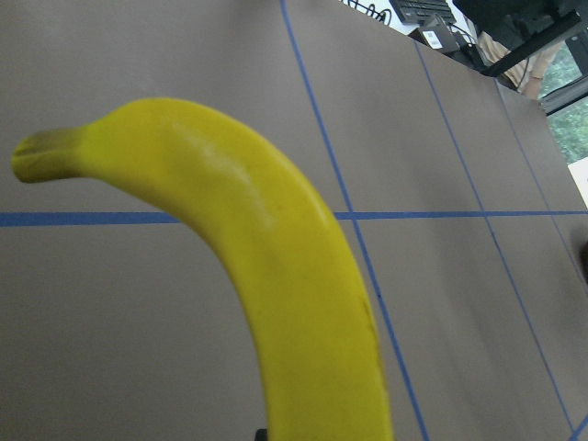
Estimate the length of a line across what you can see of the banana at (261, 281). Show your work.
Real size: about 11.1 cm
Opposite edges: (103, 117), (389, 413)
Size in pixels = sqrt((389 - 103)^2 + (413 - 117)^2) = 412 px
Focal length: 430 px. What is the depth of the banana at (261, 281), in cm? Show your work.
Depth = focal length * real size / size in pixels = 430 * 11.1 / 412 = 11.6 cm
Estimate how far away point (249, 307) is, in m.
0.102
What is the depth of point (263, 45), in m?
0.547
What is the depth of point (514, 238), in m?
0.861
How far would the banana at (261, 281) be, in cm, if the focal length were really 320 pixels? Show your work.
Depth = focal length * real size / size in pixels = 320 * 11.1 / 412 = 8.6 cm
